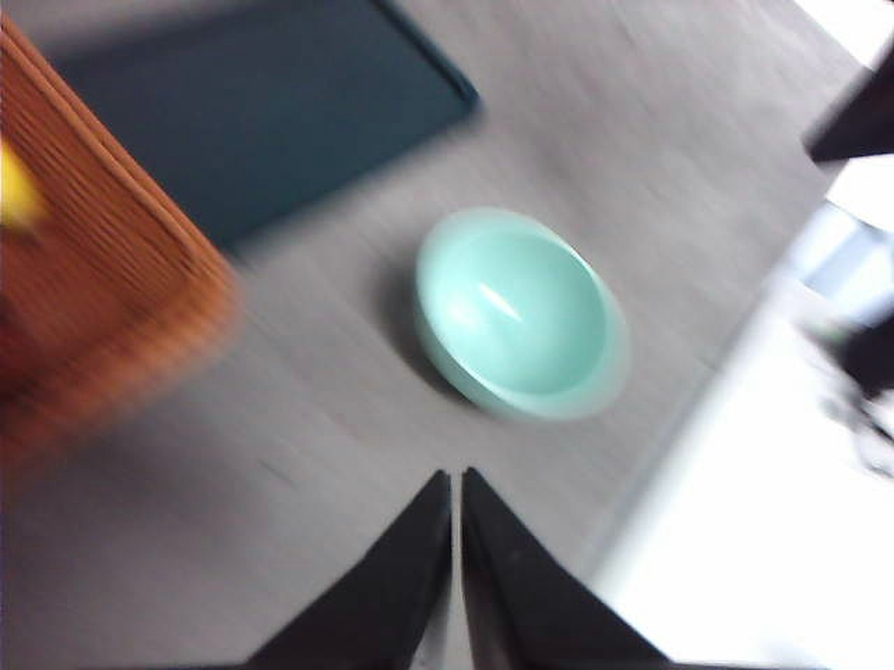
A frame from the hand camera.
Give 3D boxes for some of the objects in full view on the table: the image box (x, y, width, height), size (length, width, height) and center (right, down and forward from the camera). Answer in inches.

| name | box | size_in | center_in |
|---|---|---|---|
| mint green bowl | [416, 208, 213, 211] | [6.4, 5.7, 2.0] | [1.7, -0.7, 15.5] |

